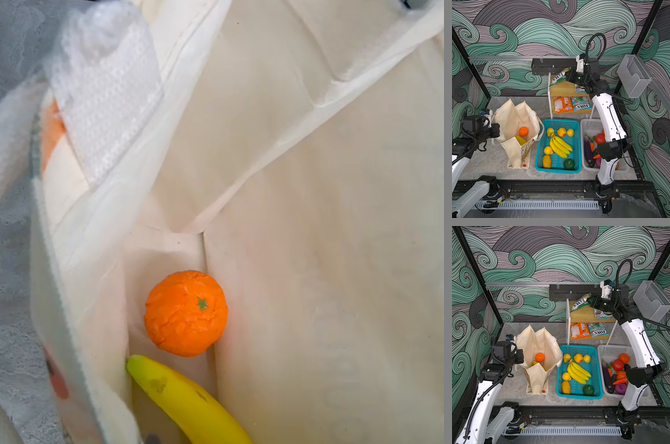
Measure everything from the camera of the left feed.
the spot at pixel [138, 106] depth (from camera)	107 millimeters
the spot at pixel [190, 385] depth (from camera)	289 millimeters
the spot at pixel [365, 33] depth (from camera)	146 millimeters
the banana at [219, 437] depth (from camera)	280 millimeters
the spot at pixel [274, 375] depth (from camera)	310 millimeters
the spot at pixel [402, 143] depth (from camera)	203 millimeters
